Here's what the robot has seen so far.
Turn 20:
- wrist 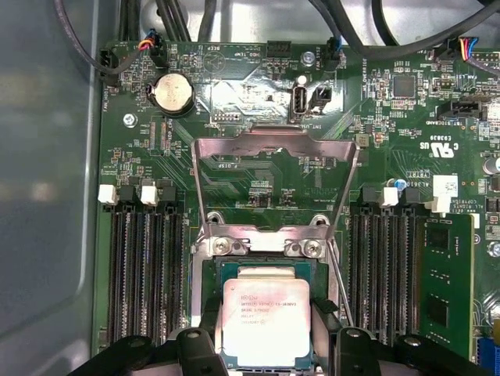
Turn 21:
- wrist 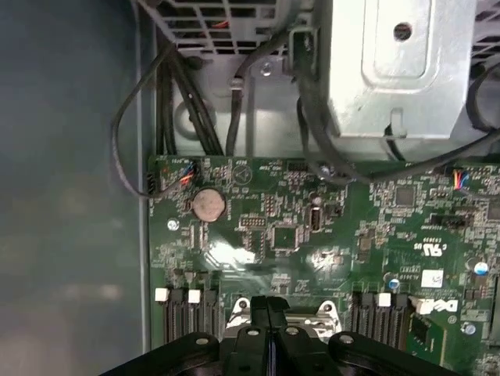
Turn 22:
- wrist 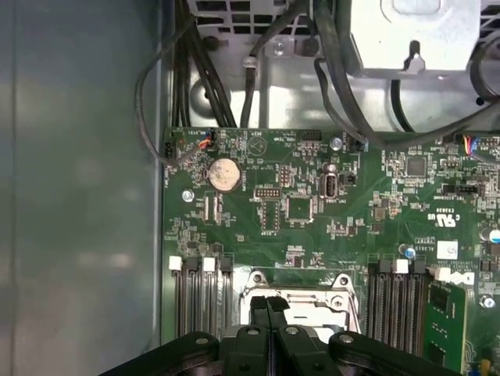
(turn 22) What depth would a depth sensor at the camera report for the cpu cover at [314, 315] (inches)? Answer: Roughly 7.6in
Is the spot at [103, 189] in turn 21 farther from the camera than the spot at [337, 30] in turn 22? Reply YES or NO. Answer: YES
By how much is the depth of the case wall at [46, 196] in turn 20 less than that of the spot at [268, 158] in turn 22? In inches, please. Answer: 2.8in
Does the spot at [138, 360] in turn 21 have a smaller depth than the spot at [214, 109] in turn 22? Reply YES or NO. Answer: YES
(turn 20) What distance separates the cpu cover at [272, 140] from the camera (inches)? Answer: Roughly 6.4in
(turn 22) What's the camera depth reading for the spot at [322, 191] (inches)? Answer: Roughly 7.7in
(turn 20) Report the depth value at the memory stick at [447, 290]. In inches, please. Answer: Roughly 5.4in
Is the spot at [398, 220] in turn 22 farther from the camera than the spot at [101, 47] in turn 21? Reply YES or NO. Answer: YES
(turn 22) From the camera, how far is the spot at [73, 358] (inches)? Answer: Roughly 4.3in
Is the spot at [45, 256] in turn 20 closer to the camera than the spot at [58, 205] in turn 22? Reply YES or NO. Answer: NO
